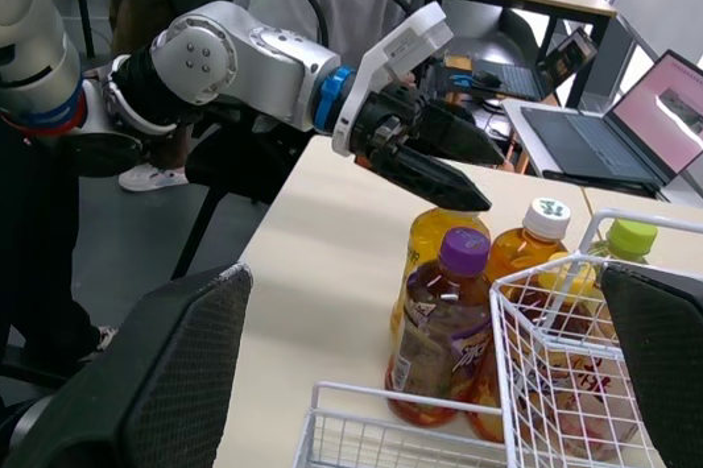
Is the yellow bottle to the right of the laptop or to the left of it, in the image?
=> left
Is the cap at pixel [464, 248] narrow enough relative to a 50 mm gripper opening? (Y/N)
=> Y
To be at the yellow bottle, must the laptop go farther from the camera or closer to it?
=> closer
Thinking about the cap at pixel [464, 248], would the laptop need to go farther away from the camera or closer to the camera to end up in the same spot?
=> closer
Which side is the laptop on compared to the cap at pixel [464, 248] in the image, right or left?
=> right
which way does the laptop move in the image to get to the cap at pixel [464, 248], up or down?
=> down
